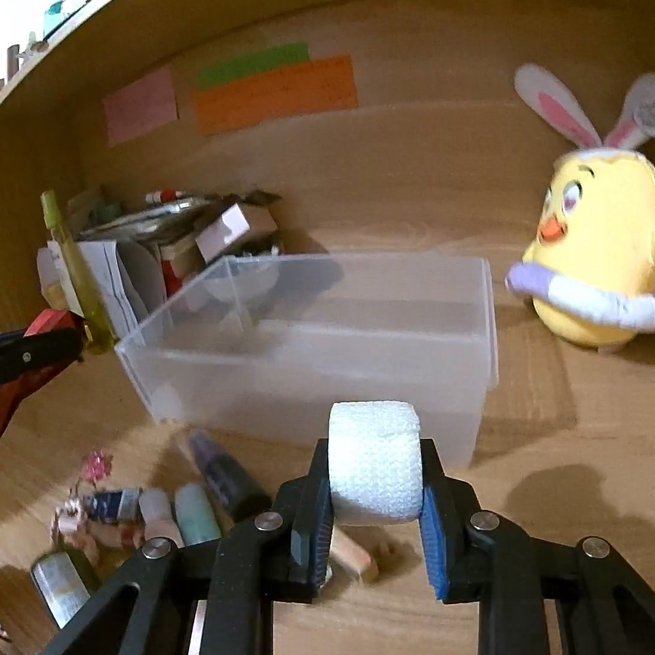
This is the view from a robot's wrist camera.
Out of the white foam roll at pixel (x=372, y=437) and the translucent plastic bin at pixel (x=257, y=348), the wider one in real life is the translucent plastic bin.
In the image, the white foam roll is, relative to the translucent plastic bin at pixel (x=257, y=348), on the right.
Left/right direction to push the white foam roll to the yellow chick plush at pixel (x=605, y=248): right.
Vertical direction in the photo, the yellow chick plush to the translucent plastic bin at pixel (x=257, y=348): down.
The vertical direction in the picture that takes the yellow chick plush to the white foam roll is down.
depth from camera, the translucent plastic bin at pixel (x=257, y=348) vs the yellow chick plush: farther
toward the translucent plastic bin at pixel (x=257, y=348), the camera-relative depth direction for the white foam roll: farther
